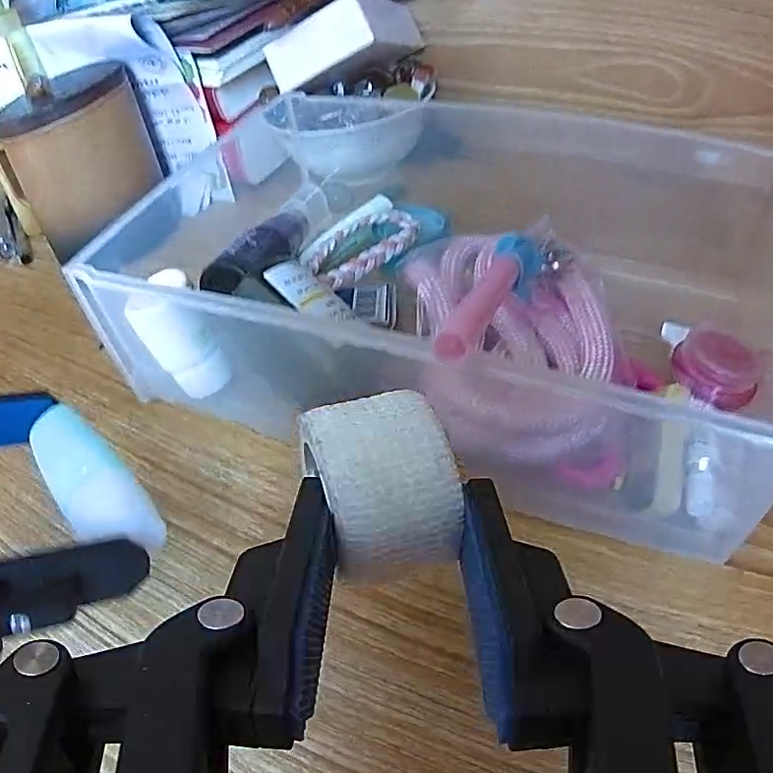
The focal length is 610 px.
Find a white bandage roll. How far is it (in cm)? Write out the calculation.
Position in the image: (383, 462)
Edges: (364, 398), (402, 571)
Span in the image = √((402 - 364)² + (571 - 398)²) = 177 px
Physical span ≈ 3.5 cm
Distance from the camera = focal length × physical span / span in the image = 610 × 3.5 / 177 = 12.1 cm
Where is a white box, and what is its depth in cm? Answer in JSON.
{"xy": [361, 31], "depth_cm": 30.3}
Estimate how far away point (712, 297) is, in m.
0.258
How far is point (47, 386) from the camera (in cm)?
28.2
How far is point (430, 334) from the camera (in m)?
0.221
